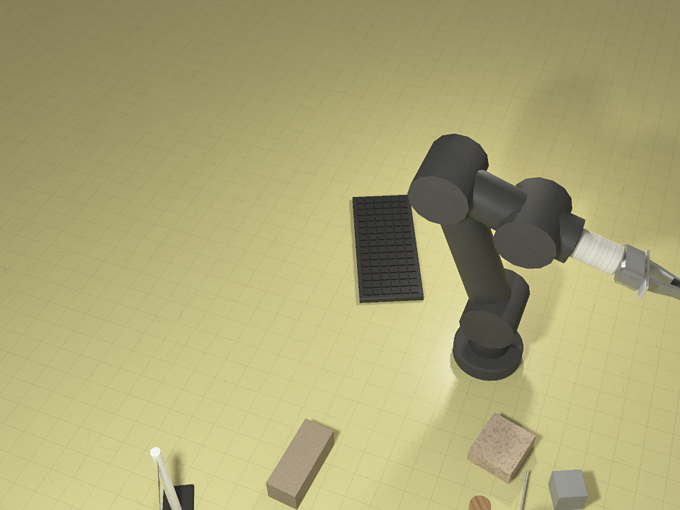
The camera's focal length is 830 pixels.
[request] How far is the box located at (x=501, y=448) from me, looking through this camera in meters? Round it.
[reply] Around 1.4 m.
[request] Which is closest to the camera between pixel (x=146, y=12) and the keyboard located at (x=386, y=249)?
[reply] The keyboard located at (x=386, y=249).
[request] Give me the depth of the cube located at (x=567, y=489). In meters, please. Round it.
[reply] Around 1.4 m.
[request] Depth reading at pixel (x=415, y=280) in meters? Round it.
[reply] Around 1.7 m.
[request] Distance from the keyboard located at (x=386, y=249) to pixel (x=415, y=280) in meters? Round it.
[reply] Around 0.1 m.
[request] Estimate the camera's range to pixel (x=367, y=251). In meters, please. Round it.
[reply] Around 1.8 m.
